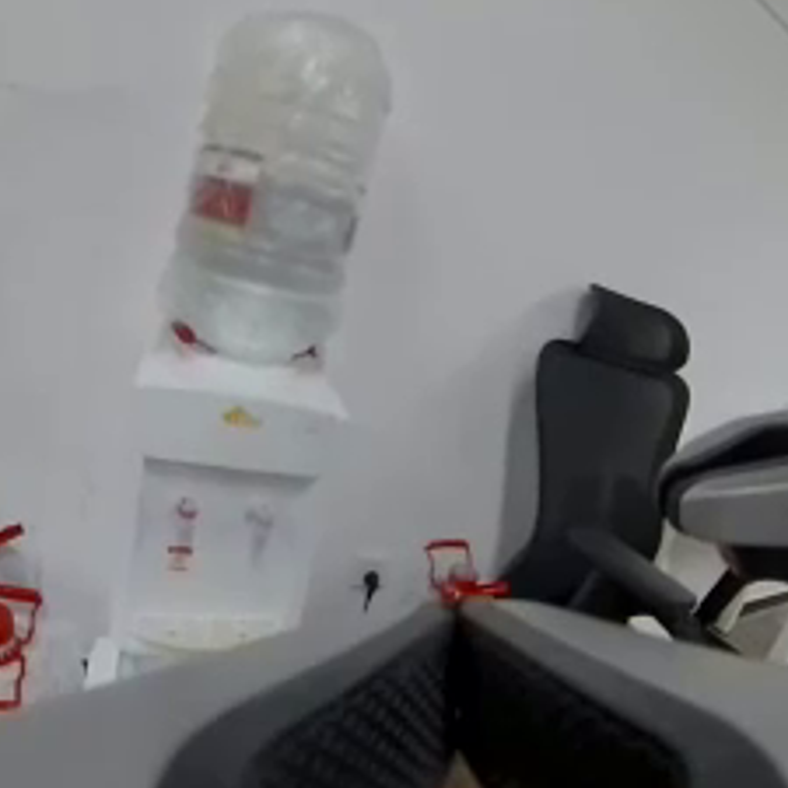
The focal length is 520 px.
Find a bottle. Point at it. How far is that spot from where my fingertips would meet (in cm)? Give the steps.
Where the fingertips would meet: at (461, 593), depth ≈ 11.0 cm
Bottle: at (299, 85), depth ≈ 63.4 cm
Ahead = object depth - fingertip depth = 63.4 - 11.0 = 52.4 cm
Right of the fingertips ≈ -17.1 cm
Down from the fingertips ≈ -40.0 cm
Total distance = √(ahead² + right² + down²) = √(52.4² + (-17.1)² + (-40.0)²) = 68.1 cm
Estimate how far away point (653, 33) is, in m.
1.14
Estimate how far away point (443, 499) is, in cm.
116.2
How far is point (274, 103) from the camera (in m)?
0.64
